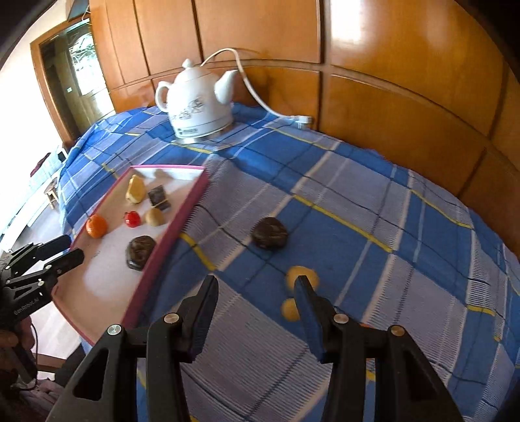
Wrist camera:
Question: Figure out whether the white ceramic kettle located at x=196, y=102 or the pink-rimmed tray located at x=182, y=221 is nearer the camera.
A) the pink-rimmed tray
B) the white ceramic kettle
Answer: A)

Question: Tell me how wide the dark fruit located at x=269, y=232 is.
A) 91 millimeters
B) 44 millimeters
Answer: B)

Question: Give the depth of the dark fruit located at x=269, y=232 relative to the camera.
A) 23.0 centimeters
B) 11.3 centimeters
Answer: A)

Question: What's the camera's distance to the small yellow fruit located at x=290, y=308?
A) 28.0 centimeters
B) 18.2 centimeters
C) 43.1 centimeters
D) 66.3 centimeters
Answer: B)

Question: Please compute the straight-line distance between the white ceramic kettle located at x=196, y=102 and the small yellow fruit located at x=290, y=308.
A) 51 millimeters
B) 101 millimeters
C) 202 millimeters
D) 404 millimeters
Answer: D)

